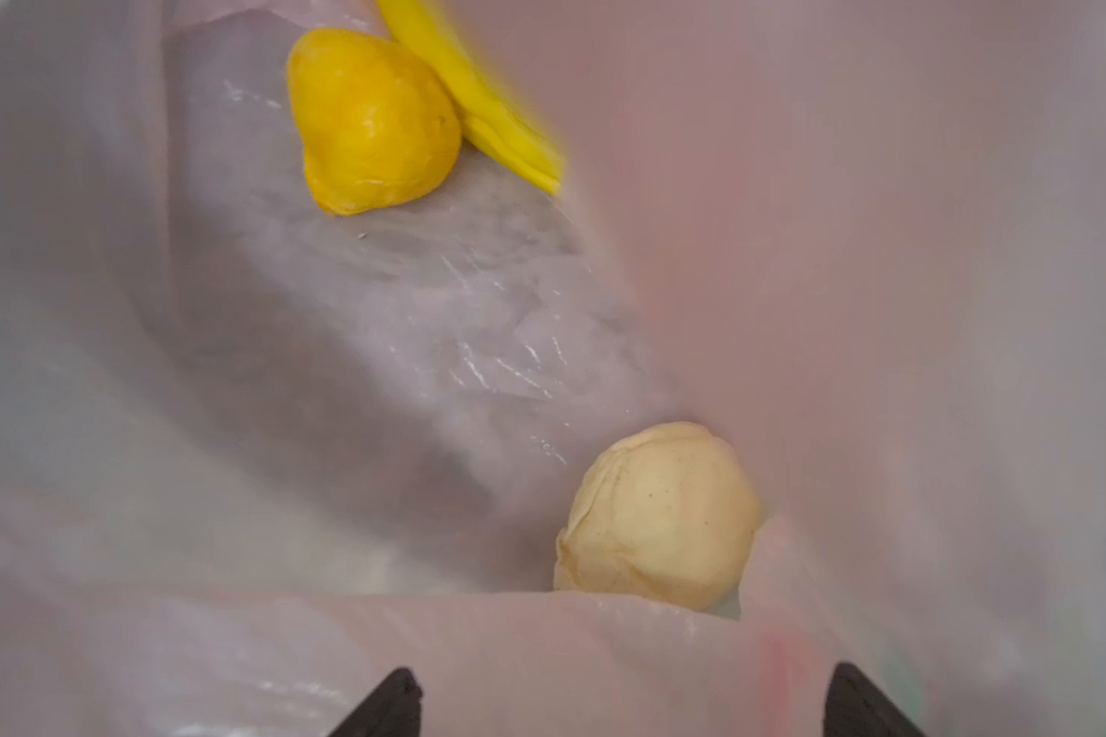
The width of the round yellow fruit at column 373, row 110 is 2.1 inches.
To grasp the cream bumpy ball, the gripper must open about 2.7 inches.
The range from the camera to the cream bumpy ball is 6.8 inches.
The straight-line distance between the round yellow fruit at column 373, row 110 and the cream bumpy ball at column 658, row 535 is 6.6 inches.
